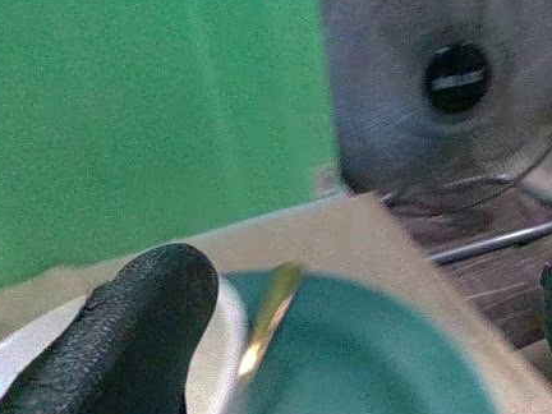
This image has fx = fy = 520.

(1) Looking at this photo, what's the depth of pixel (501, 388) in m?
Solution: 0.212
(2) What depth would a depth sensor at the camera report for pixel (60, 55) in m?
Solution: 0.321
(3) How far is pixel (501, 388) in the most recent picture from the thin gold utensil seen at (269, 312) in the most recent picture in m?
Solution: 0.114
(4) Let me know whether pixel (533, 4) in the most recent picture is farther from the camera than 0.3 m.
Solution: Yes
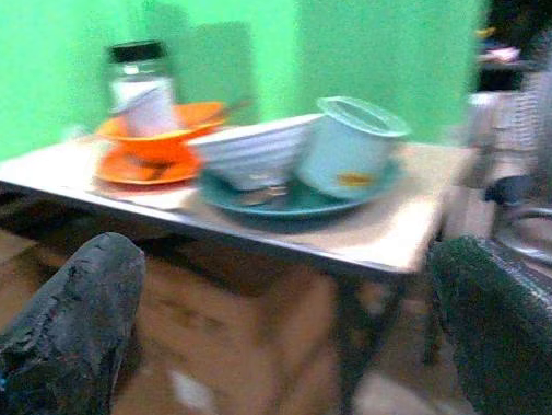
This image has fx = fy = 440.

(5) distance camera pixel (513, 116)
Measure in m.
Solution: 0.900
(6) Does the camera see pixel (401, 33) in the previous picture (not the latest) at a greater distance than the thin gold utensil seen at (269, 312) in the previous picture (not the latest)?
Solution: Yes
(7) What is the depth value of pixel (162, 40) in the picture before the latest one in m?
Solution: 0.327
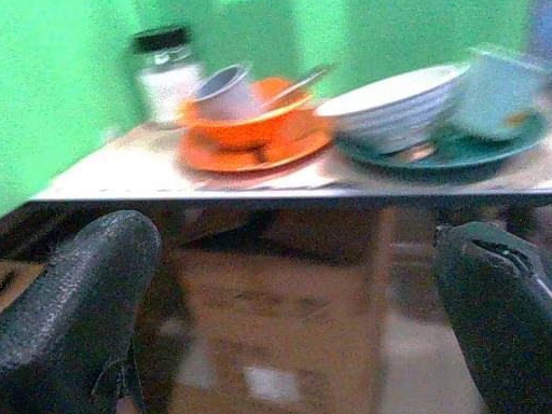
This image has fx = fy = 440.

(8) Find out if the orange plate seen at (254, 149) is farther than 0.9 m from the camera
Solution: No
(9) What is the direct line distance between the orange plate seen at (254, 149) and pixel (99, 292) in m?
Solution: 0.499
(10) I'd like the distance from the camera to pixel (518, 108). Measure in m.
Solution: 0.442
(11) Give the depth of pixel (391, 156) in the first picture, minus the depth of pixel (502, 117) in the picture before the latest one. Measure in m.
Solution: -0.160
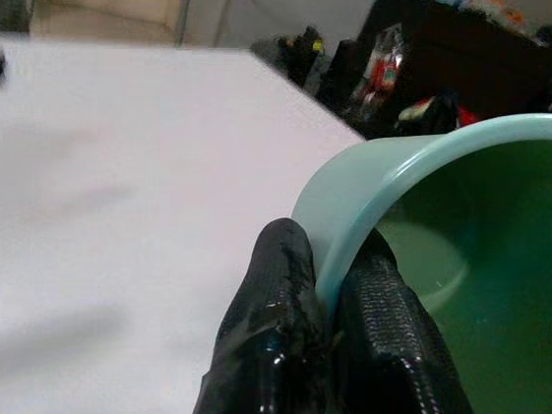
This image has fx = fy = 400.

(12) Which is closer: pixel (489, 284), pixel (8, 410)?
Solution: pixel (489, 284)
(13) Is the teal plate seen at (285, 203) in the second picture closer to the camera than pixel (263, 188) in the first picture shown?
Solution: No
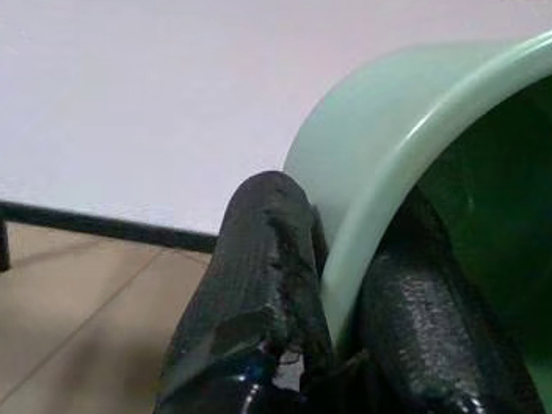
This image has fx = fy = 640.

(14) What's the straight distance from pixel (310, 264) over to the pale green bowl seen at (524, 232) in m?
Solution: 0.095
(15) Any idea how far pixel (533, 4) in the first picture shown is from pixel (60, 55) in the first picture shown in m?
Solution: 0.602
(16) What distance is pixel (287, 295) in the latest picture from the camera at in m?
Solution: 0.062
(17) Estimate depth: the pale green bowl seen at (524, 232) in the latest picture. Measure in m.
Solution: 0.146
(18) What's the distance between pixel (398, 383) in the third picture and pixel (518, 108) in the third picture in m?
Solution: 0.727
